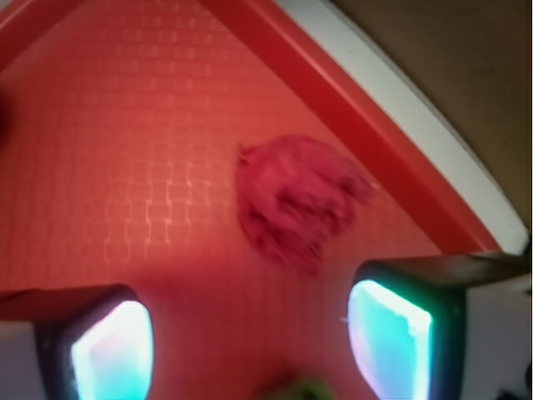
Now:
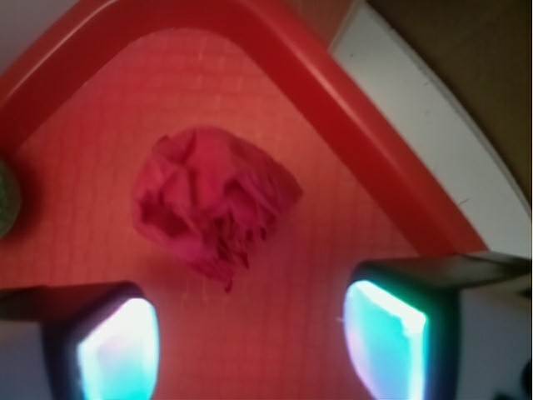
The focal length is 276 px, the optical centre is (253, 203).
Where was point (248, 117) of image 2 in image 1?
[201, 47]
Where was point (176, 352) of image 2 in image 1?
[141, 256]
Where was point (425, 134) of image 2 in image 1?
[350, 66]
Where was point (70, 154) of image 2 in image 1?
[39, 80]
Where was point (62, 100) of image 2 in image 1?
[34, 36]
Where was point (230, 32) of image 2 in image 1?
out of view
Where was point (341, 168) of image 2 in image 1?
[282, 88]
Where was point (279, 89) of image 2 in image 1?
[226, 26]
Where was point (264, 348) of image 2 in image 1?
[226, 246]
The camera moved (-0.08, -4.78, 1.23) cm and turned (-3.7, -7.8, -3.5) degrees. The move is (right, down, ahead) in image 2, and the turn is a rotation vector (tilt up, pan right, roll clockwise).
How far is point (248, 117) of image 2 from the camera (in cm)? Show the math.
In image 1: (201, 47)
Lens distortion: small
Without the rotation = (201, 47) rotated by (3.7, 7.8, 3.5) degrees = (248, 23)
Parallax in y = 23 - 117 = -94 px
Pixels from centre = 23 - 203 = -180 px
Depth = (focal length * move down - pixels from centre * move ahead) / parallax = (276 * (-4.78) - (-180) * 1.23) / (-94) = (-1319.28 - (-221.4)) / (-94) = -1097.88 / (-94) = 11.7 cm
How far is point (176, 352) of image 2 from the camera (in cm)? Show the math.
In image 1: (141, 256)
Lens distortion: small
Without the rotation = (141, 256) rotated by (3.7, 7.8, 3.5) degrees = (181, 230)
Parallax in y = 230 - 352 = -122 px
Pixels from centre = 230 - 203 = 27 px
Depth = (focal length * move down - pixels from centre * move ahead) / parallax = (276 * (-4.78) - 27 * 1.23) / (-122) = (-1319.28 - 33.21) / (-122) = -1352.49 / (-122) = 11.1 cm
